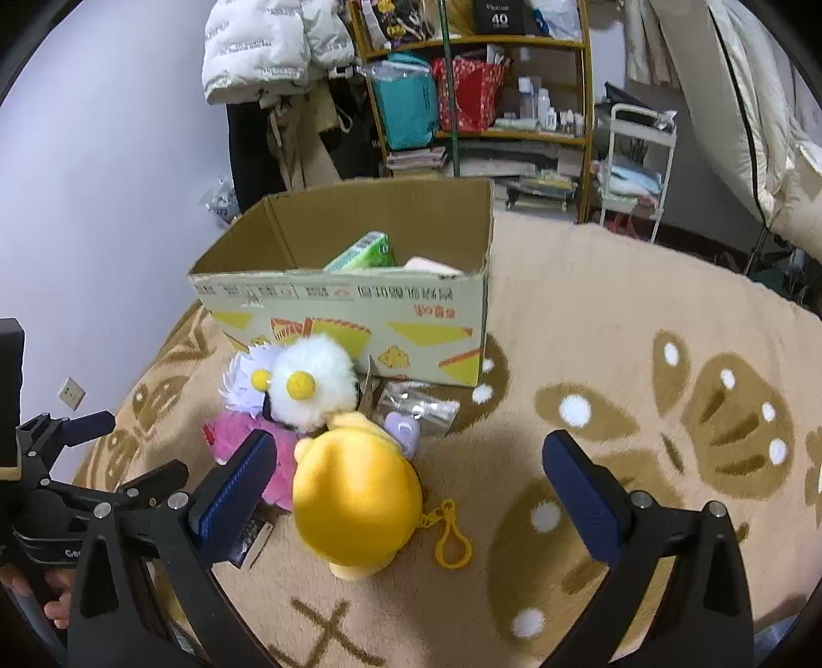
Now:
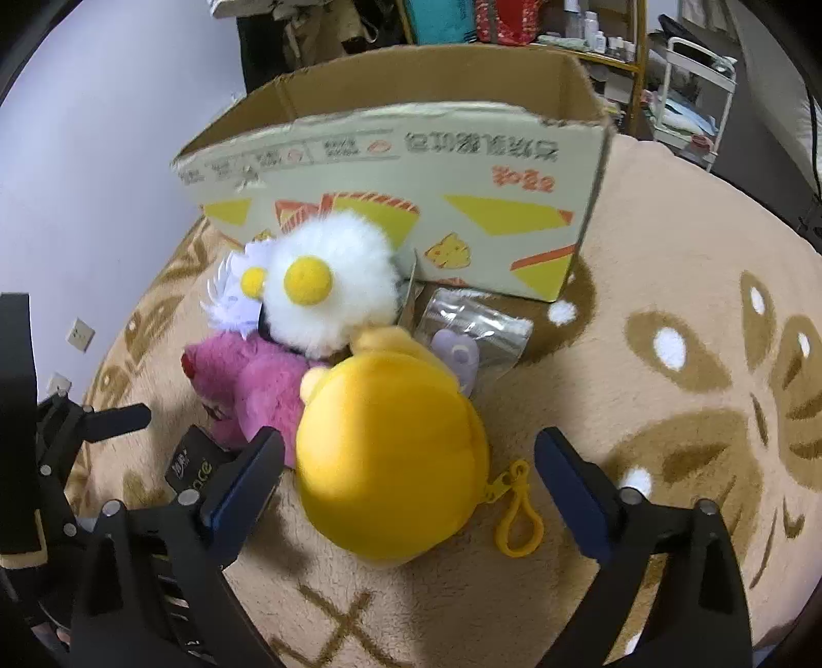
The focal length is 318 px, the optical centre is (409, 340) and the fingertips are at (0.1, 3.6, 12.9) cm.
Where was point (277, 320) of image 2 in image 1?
[279, 407]
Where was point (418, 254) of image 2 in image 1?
[373, 359]
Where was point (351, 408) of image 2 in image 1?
[327, 464]
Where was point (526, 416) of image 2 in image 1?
[453, 469]
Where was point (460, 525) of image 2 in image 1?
[404, 542]
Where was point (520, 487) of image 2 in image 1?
[449, 517]
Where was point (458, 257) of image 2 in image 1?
[401, 360]
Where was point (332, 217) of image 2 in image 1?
[312, 339]
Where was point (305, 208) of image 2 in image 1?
[293, 325]
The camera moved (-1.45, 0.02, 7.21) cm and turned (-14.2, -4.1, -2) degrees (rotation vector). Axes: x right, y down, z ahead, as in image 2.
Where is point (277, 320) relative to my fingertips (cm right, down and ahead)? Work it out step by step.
Match in image 1: (279, 407)
Lens distortion: too large to triangulate
Depth ≈ 11.9 cm
Right of the camera ≈ -5.3 cm
Down from the camera ≈ -0.8 cm
From the fingertips = (right, down, depth) − fingertips = (-5.3, -0.8, 11.9) − (0.1, 3.6, 12.9) = (-5.4, -4.4, -1.0) cm
Would the fingertips close on that exact spot? no
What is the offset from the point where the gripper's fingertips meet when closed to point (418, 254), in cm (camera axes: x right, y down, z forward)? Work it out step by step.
Match in image 1: (373, 359)
Lens distortion: small
Without the rotation = (373, 359) rotated by (14.2, 4.1, 2) degrees = (396, 279)
Parallax in y = 279 − 254 = 25 px
Pixels from centre = 279 − 340 = -61 px
Depth = (focal length × move down − pixels from centre × move ahead) ÷ parallax = (318 × 0.02 − (-61) × 7.21) ÷ 25 = (6.36 − (-439.81)) ÷ 25 = 446.17 ÷ 25 = 17.8 cm
Right of the camera ≈ 0.5 cm
Down from the camera ≈ -5.0 cm
From the fingertips = (right, down, depth) − fingertips = (0.5, -5.0, 17.8) − (0.1, 3.6, 12.9) = (0.4, -8.6, 4.9) cm
Would the fingertips close on that exact spot? no
